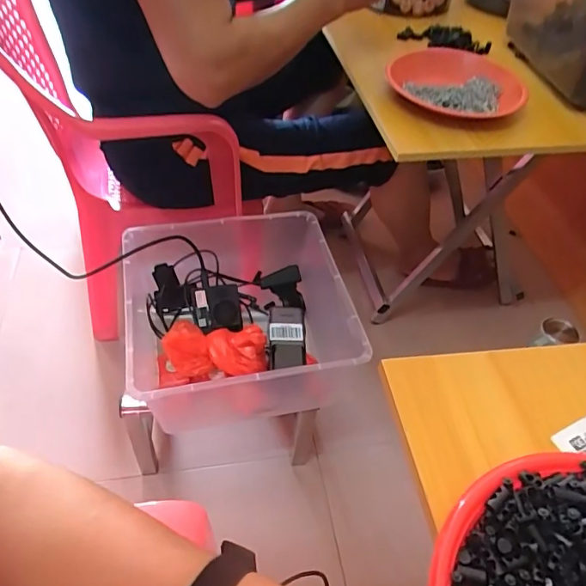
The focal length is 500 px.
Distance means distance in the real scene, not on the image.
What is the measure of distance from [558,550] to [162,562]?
247 millimetres

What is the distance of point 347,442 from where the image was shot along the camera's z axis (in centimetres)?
93.4

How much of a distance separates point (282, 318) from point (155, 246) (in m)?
0.220

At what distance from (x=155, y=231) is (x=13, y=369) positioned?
0.661m

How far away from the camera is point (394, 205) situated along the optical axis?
1.031 m

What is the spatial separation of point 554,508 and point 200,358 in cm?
48.4

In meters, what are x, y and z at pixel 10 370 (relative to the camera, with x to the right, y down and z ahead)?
(-0.657, 0.181, 1.166)

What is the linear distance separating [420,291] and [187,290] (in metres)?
0.652

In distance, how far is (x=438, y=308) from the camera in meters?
1.221

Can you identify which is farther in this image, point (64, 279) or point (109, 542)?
point (64, 279)

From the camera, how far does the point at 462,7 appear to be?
3.508 ft

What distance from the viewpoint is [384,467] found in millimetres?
867

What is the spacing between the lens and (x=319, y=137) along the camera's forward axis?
0.902m

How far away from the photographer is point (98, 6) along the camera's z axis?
0.512 m

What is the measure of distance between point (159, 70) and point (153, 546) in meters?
0.511

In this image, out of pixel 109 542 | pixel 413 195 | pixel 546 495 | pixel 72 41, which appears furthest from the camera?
pixel 413 195

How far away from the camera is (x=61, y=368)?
1.125m

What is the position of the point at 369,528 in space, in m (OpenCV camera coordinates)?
(0.129, 0.401, 0.852)

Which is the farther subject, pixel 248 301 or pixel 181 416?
pixel 248 301

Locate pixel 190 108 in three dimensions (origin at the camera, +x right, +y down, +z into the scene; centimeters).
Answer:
(-13.8, -24.8, 67.3)

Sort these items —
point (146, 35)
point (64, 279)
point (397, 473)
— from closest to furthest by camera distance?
point (146, 35)
point (397, 473)
point (64, 279)

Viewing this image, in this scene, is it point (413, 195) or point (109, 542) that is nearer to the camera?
point (109, 542)

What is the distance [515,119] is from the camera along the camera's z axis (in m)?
0.687
